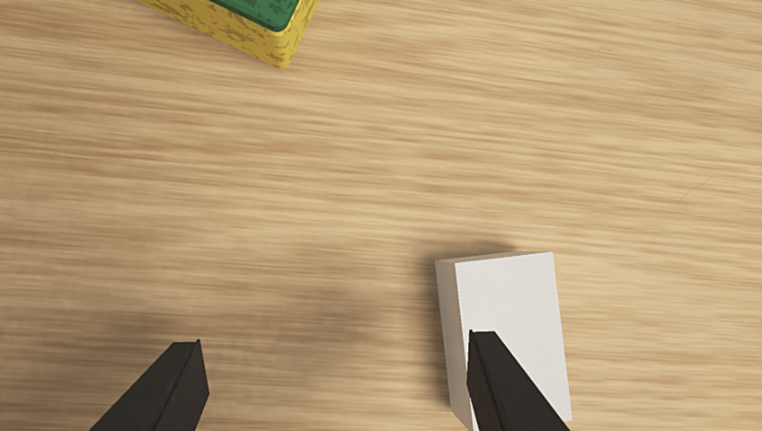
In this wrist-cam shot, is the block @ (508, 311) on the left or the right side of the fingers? right
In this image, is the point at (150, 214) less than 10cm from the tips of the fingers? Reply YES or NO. YES.
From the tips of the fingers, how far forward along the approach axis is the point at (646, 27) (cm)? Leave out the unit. 10.5
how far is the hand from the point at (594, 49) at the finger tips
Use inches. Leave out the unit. 6.1
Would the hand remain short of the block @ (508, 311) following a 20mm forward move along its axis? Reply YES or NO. YES.
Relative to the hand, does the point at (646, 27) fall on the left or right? right
